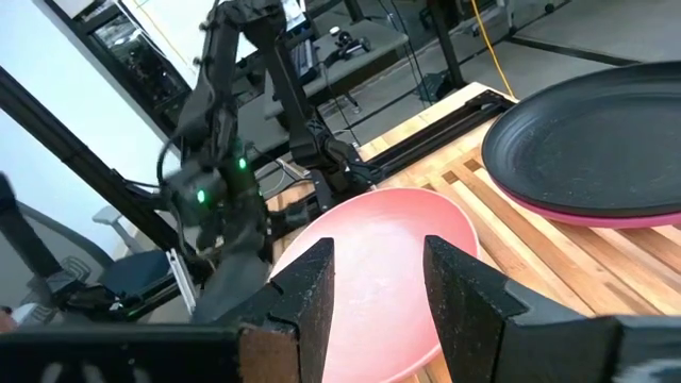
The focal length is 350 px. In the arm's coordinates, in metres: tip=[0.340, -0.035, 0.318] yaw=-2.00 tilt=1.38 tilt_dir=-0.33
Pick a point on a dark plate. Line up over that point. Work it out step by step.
Dark plate: at (582, 145)
Where the gripper would land: below the image
Gap right in the image: about 0.145 m
Gap up in the image: about 0.187 m
Image right, in the arm's axes = (cos(yaw), sin(yaw)) = (cos(-2.00), sin(-2.00)) = (-0.416, -0.909)
Image up, in the arm's axes = (-sin(yaw), cos(yaw)) = (0.909, -0.416)
Move = gap right * image right + gap up * image up = 0.145 * (-0.416, -0.909) + 0.187 * (0.909, -0.416) = (0.110, -0.210) m
Target = tip + move = (0.340, -0.035) + (0.110, -0.210) = (0.450, -0.245) m
Distance to move = sqrt(0.110^2 + (-0.210)^2) = 0.237 m
Lined up to begin with (within 0.02 m)? 0.237 >= 0.02, so no
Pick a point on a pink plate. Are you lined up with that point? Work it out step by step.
Pink plate: at (384, 345)
Where the gripper would land: below the image
Gap right in the image: about -0.061 m
Gap up in the image: about 0.078 m
Image right, in the arm's axes = (cos(yaw), sin(yaw)) = (cos(-2.00), sin(-2.00)) = (-0.416, -0.909)
Image up, in the arm's axes = (-sin(yaw), cos(yaw)) = (0.909, -0.416)
Move = gap right * image right + gap up * image up = -0.061 * (-0.416, -0.909) + 0.078 * (0.909, -0.416) = (0.096, 0.023) m
Target = tip + move = (0.340, -0.035) + (0.096, 0.023) = (0.436, -0.012) m
Distance to move = sqrt(0.096^2 + 0.023^2) = 0.099 m
Lined up (within 0.02 m)? 0.099 >= 0.02, so no
